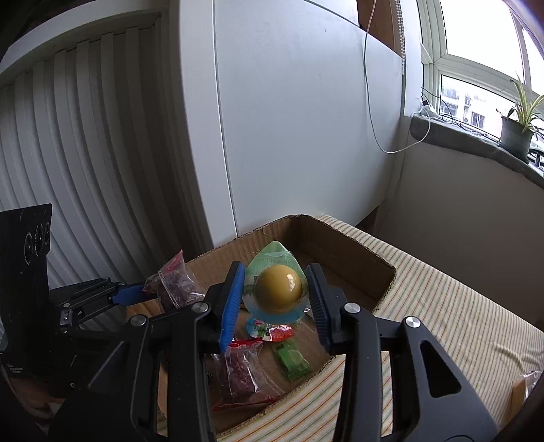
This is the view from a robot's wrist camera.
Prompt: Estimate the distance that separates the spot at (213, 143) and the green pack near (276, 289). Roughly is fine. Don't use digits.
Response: sixteen centimetres

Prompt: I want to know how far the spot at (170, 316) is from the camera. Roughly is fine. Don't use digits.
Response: seven centimetres

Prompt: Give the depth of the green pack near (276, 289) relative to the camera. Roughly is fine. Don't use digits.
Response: nine centimetres

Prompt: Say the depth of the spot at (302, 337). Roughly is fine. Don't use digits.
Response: twenty centimetres

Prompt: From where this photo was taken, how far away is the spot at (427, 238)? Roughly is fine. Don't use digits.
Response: fifty-nine centimetres

